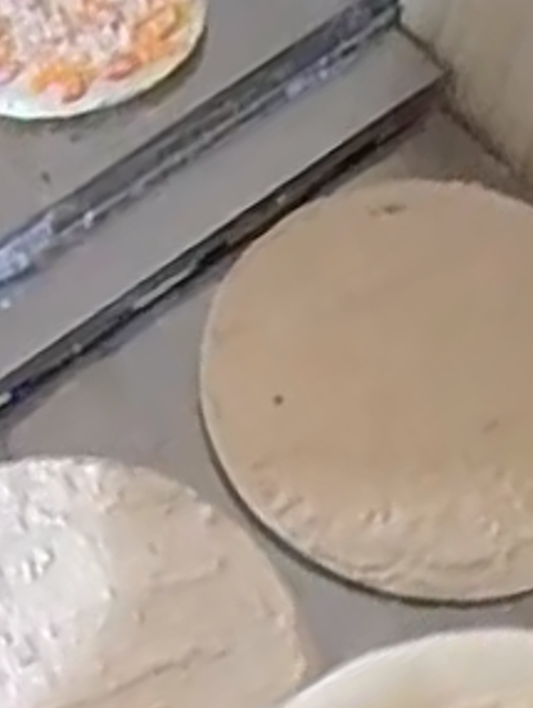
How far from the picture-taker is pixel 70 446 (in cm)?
85.8

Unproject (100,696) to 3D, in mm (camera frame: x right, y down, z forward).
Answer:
(-92, 192, 754)

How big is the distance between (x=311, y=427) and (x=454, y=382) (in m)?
0.09

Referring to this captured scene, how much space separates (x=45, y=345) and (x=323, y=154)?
0.767ft

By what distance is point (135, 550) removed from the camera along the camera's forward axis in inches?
31.62

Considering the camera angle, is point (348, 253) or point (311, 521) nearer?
point (311, 521)

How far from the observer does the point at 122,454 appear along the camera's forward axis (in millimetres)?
862

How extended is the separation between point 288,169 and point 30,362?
0.720 ft

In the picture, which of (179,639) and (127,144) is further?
(127,144)

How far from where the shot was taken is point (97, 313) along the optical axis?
2.773 feet

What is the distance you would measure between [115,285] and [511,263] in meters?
0.26

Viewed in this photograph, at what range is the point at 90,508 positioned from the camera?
813mm

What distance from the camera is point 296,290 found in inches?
35.61

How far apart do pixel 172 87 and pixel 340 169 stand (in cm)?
13.2

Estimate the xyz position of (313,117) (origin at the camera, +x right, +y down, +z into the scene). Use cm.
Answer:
(2.9, -15.4, 94.1)

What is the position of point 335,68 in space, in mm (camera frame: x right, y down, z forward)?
(45, -190, 966)

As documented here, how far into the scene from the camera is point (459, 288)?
35.80 inches

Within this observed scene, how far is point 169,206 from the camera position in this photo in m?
0.92

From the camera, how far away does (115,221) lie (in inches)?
35.24

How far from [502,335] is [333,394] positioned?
0.11 m
